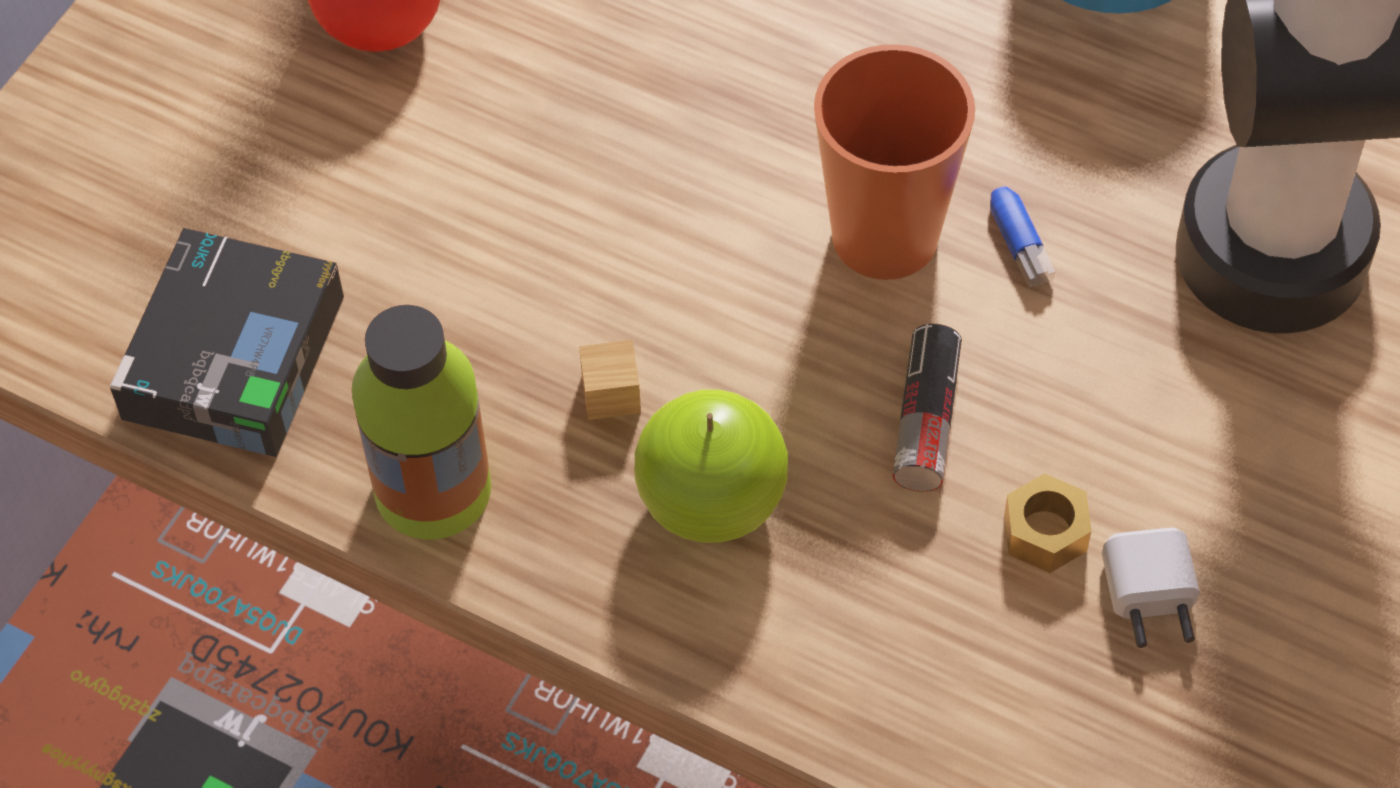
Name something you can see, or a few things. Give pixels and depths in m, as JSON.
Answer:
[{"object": "nut", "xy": [1055, 502], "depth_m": 1.135}, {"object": "plug", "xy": [1021, 236], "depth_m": 1.202}]

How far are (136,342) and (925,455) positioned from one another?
330 millimetres

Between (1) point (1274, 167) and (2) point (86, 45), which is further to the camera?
(2) point (86, 45)

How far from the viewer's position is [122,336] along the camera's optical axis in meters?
1.195

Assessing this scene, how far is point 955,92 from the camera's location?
1.152 meters

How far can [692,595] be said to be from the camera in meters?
1.124

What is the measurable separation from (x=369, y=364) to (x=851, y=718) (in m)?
0.233

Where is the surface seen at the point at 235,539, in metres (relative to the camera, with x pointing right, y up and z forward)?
(-0.354, -0.111, 2.128)

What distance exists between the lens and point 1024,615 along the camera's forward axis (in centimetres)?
111.7

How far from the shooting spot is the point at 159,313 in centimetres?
116.8

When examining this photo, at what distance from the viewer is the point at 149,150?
49.11 inches

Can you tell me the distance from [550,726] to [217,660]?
0.255 metres

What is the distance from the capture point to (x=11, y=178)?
124.0 centimetres

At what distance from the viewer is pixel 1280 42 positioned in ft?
3.487

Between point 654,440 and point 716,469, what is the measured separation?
3.0cm

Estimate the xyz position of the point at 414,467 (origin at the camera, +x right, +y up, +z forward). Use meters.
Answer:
(-0.111, -0.029, 1.091)

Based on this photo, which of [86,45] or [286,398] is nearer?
[286,398]

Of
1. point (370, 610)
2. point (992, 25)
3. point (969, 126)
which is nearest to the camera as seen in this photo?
point (969, 126)
